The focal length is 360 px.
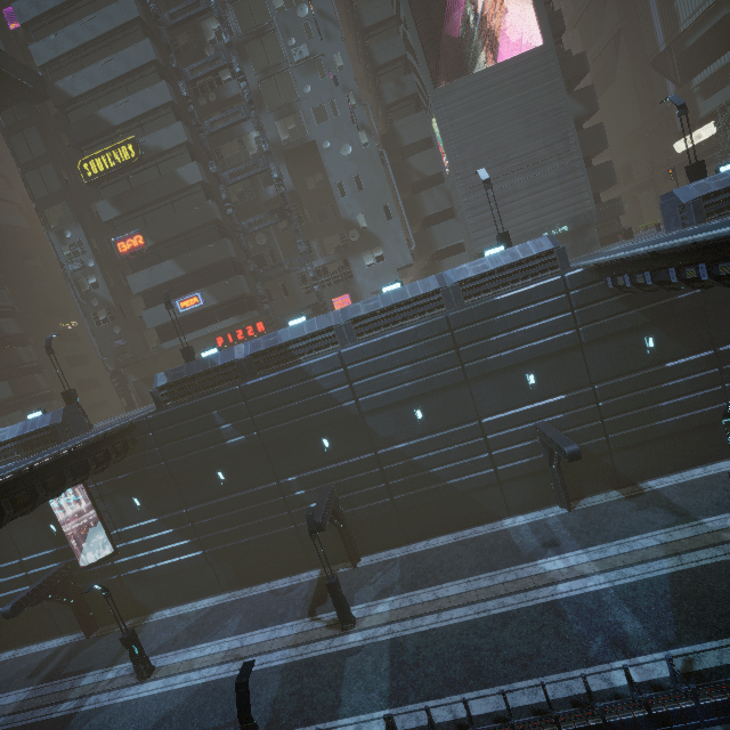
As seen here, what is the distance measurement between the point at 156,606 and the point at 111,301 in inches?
952

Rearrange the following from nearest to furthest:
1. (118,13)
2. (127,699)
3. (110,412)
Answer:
1. (127,699)
2. (118,13)
3. (110,412)

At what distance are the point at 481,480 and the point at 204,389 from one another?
1655cm

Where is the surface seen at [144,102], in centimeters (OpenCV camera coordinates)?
(-1666, -1984, 2755)

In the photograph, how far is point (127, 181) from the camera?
28.9 m

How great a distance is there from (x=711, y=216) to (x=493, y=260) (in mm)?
10355

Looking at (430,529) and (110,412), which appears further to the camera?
(110,412)

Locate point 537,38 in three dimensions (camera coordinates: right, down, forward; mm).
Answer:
(13020, -24621, 27500)

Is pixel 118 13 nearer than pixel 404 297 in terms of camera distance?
No

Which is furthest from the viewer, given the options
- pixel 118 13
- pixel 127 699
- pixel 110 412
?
pixel 110 412

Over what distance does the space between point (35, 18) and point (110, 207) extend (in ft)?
46.5

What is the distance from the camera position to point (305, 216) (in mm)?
32281

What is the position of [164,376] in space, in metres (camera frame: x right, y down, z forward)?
(-11.77, 0.70, 21.47)

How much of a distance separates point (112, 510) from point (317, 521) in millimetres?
14286

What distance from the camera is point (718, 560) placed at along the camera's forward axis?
1402cm

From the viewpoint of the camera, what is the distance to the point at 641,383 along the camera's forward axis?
18.7 metres

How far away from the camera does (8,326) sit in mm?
35938

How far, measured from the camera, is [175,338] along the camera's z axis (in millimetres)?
30516

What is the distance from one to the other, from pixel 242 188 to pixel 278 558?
28618mm

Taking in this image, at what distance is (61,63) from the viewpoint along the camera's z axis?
91.5ft

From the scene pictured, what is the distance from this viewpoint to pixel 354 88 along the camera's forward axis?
2905 centimetres

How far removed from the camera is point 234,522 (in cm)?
2169
